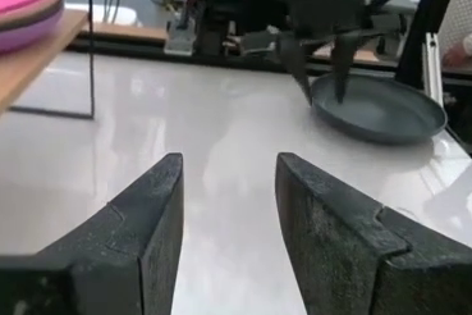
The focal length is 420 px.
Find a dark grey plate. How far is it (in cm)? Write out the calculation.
Location: (386, 114)
Opposite edges: (314, 101), (445, 120)
Apparent size = √((445 − 314)² + (120 − 101)²) = 132 px
Physical size ≈ 18.3 cm
Distance = focal length × physical size ÷ apparent size = 420 × 18.3 ÷ 132 = 58.2 cm
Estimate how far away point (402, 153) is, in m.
0.546
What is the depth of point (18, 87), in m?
0.324
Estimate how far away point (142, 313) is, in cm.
6.4
